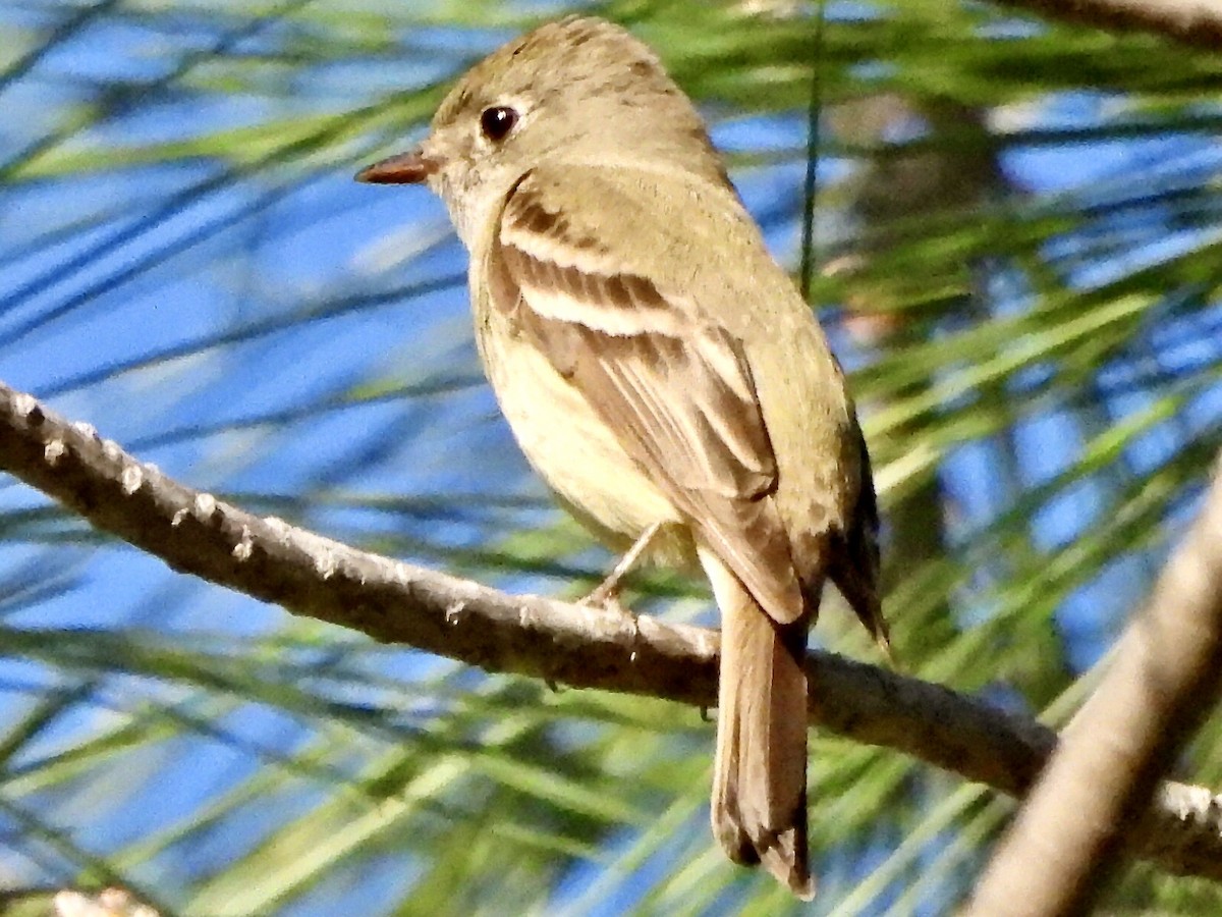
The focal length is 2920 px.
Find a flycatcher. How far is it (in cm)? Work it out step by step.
Pixel: (662, 378)
Edge pixels: (521, 42), (809, 892)
Span in the image = √((809 − 521)² + (892 − 42)²) = 897 px
Real span ≈ 12.8 cm
Depth = focal length × real span ÷ span in the image = 2920 × 12.8 ÷ 897 = 41.7 cm
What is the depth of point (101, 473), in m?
0.29
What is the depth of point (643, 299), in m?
0.42
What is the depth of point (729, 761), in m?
0.35
